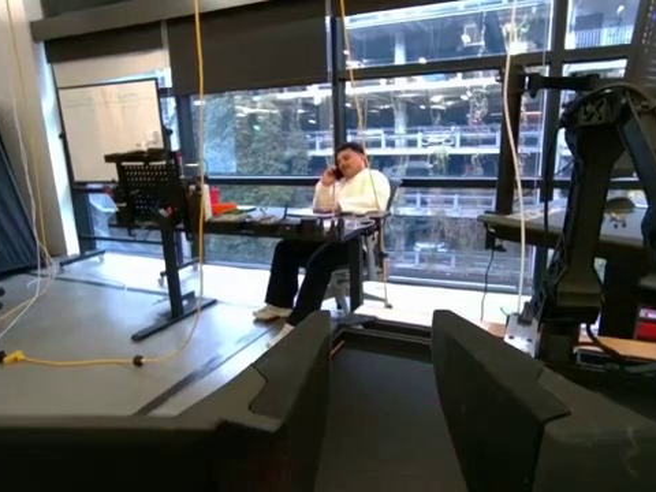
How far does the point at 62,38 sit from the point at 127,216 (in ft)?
9.21

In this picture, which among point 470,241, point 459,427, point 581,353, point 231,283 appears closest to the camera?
point 459,427

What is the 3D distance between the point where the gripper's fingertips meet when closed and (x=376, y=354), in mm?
664

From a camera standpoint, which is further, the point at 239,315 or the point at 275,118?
the point at 275,118

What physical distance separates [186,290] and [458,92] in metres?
2.52

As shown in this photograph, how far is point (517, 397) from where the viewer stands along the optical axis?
6.4 centimetres

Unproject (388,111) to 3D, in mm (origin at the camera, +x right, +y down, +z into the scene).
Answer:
(472, -1040, 3413)

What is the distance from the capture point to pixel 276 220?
7.741ft

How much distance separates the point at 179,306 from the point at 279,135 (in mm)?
1611

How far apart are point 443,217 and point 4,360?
306.0cm

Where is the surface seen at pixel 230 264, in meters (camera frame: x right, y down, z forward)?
(-0.865, 0.164, 3.952)

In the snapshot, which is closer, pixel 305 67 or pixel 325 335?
pixel 325 335

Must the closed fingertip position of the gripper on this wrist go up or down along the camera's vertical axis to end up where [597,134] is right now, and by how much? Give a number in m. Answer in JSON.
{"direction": "up", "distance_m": 0.162}

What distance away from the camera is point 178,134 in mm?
3983

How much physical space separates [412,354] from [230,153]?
11.474ft

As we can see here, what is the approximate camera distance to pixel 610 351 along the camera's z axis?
66.9cm

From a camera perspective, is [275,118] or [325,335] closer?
[325,335]

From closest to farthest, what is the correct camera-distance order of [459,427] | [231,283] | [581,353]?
[459,427] < [581,353] < [231,283]

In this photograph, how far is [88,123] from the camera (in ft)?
13.97

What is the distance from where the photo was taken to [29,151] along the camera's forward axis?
4.41 m

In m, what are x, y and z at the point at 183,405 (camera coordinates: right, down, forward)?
(-0.685, 0.758, 2.106)

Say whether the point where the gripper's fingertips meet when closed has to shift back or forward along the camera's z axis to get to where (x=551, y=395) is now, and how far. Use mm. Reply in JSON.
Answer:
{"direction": "back", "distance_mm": 46}

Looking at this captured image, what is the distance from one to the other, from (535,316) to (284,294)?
87.85 inches

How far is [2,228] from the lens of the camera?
165.72 inches

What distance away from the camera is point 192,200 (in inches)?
96.29

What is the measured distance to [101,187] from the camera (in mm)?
4437

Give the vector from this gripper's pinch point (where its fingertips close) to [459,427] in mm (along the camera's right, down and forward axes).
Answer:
(13, 15, -24)
